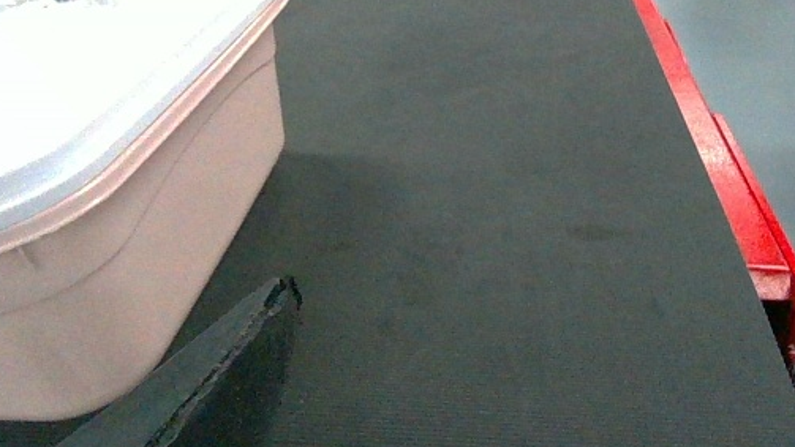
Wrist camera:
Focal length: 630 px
Operator check: the box at pixel 135,234 left or right of TCP?
=> left
how far do I still have to push forward to be even with the box at pixel 135,234
=> 15.9 cm
